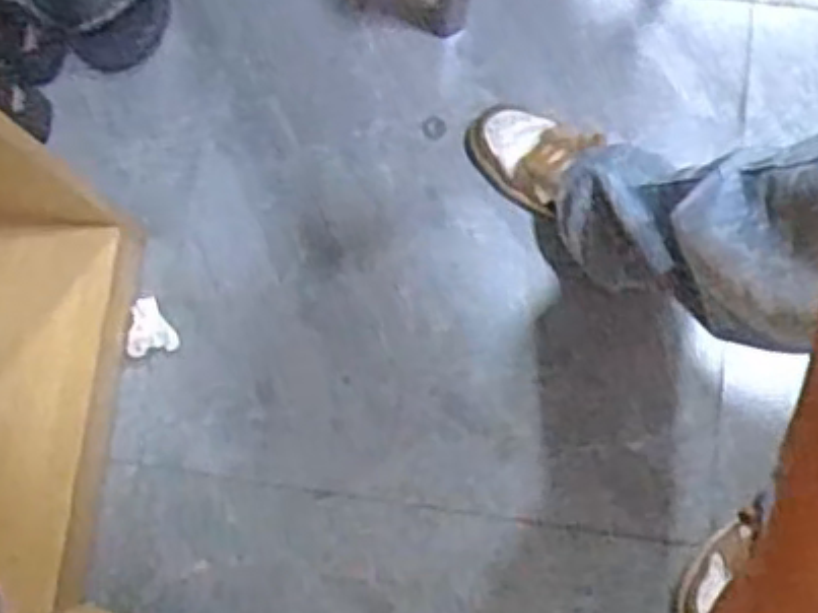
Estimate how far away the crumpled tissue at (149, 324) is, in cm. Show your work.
Opposite edges: (144, 296), (144, 359)
Real size ≈ 6.7 cm
Apparent size = 359 − 296 = 63 px
Focal length ≈ 1180 px
Distance from the camera = focal length × real size / apparent size = 1180 × 6.7 / 63 = 125.5 cm
